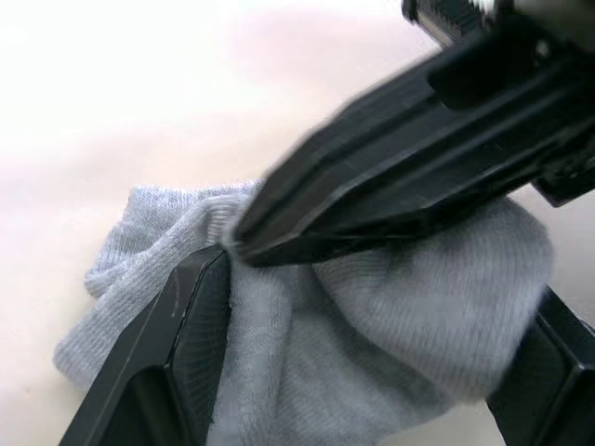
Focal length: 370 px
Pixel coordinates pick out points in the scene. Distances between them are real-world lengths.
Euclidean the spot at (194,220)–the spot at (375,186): 5.1 cm.
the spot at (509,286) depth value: 6.2 cm.
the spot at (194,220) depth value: 9.7 cm.
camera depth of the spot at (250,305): 8.5 cm.
